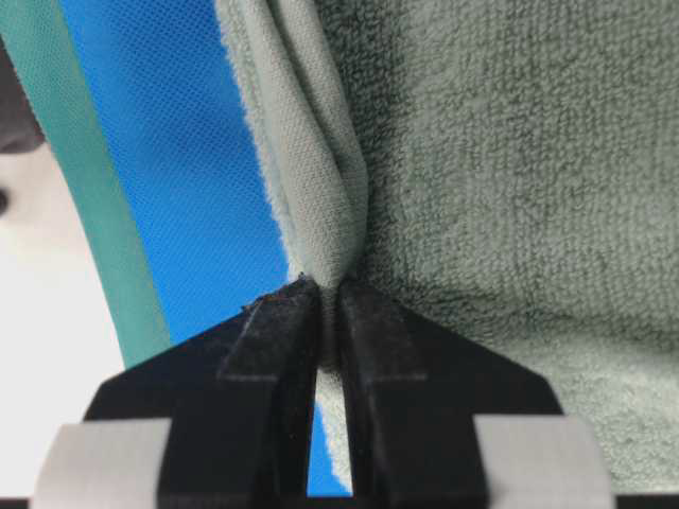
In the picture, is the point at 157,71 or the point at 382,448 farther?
the point at 157,71

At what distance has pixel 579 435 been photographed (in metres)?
0.079

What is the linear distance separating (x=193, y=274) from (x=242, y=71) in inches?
2.25

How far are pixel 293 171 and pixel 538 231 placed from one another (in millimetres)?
53

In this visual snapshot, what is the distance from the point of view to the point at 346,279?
0.481 feet

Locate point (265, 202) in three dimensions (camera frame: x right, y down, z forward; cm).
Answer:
(-1.7, -1.5, 16.6)

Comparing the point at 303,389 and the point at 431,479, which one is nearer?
the point at 431,479

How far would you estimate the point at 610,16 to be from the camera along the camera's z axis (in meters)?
0.132

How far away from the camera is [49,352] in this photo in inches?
10.38

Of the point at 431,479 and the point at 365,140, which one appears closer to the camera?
the point at 431,479

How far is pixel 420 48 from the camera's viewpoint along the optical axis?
13.9 cm

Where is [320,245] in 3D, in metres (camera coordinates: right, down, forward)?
(-0.003, -0.004, 0.140)

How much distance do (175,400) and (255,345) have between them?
22 millimetres

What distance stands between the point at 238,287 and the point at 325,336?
4.7 centimetres

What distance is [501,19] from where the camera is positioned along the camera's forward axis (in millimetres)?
133

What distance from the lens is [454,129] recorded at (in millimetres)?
141

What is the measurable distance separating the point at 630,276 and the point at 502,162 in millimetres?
36

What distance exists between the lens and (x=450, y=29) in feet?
0.446

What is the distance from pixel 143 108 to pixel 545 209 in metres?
0.095

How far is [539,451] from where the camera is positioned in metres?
0.078

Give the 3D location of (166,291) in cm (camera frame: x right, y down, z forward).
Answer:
(-4.6, 0.7, 18.7)
